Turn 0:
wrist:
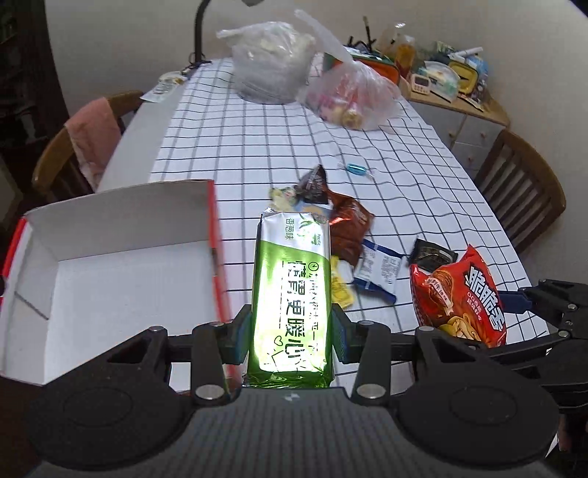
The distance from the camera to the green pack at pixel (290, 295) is 0.136 meters.
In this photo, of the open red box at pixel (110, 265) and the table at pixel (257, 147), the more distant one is the table.
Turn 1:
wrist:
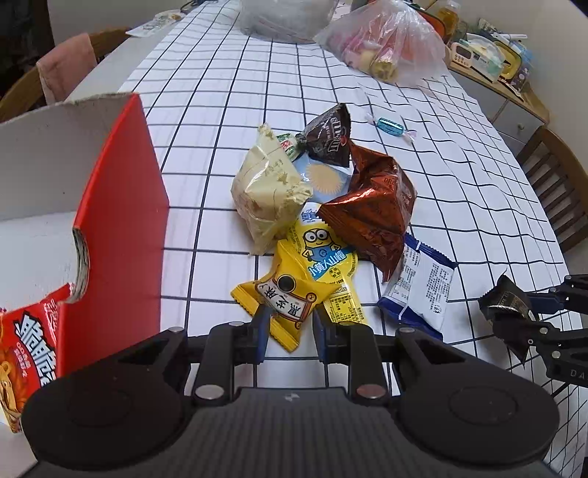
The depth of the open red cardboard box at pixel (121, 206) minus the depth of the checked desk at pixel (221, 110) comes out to -0.171 meters.
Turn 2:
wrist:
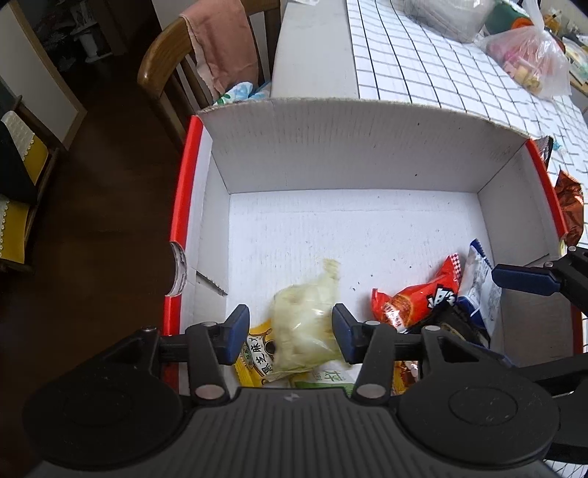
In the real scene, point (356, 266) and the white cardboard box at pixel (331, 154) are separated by 0.097 meters, point to point.
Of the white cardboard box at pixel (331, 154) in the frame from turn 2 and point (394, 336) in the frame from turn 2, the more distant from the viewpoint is the white cardboard box at pixel (331, 154) in the frame from turn 2.
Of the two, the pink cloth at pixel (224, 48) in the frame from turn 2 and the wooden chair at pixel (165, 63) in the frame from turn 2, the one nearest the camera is the wooden chair.
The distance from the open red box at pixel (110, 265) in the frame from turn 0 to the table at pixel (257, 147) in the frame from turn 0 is 0.341 meters.
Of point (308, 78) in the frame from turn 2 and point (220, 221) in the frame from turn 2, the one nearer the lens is point (220, 221) in the frame from turn 2.
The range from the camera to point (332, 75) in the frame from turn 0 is 0.526 meters.
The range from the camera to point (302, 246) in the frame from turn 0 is 0.150 meters.
